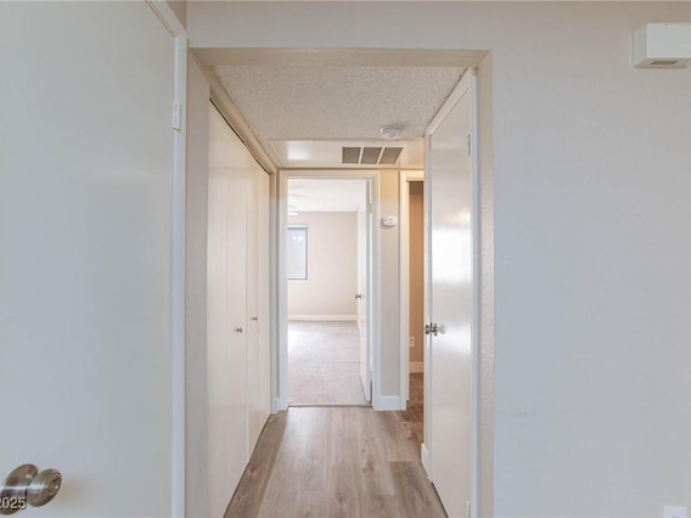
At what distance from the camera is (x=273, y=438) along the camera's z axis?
2.61 meters

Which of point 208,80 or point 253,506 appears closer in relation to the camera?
point 208,80

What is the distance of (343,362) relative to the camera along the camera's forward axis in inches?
183

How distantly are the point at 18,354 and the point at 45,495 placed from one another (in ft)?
0.89

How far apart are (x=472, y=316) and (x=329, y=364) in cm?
347

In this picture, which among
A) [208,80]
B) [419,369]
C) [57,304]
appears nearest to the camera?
[57,304]

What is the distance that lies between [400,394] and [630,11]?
2903 millimetres

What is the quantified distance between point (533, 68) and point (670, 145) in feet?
1.85

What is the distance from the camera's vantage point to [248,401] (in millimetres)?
2220

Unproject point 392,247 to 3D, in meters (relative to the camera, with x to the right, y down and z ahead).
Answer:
(0.43, -0.10, 3.17)

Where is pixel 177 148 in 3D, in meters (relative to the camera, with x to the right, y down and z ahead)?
(-0.57, -0.37, 1.18)

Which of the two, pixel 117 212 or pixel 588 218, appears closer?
pixel 117 212

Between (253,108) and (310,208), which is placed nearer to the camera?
(253,108)

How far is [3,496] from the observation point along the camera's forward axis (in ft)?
1.99

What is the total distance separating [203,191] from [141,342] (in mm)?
648

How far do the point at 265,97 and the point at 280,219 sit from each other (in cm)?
145

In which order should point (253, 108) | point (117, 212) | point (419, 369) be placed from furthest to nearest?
point (419, 369) → point (253, 108) → point (117, 212)

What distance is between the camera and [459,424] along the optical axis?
1.61 meters

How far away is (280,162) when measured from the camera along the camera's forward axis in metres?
2.91

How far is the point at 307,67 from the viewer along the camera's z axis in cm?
141

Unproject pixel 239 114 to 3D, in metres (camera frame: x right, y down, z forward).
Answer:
(-0.58, -0.78, 1.87)

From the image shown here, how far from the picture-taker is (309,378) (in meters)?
3.99

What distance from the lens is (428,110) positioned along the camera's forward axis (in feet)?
6.17
